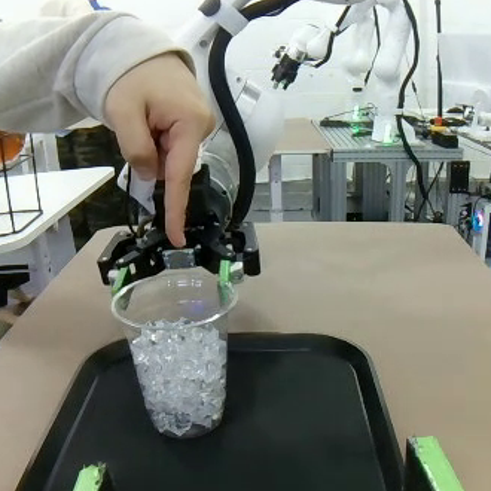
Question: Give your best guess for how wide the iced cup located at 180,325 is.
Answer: Something like 7.1 cm.

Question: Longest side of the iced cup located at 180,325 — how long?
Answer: Best guess, 12.7 cm.

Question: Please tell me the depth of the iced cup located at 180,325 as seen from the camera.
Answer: Maybe 36.2 cm.

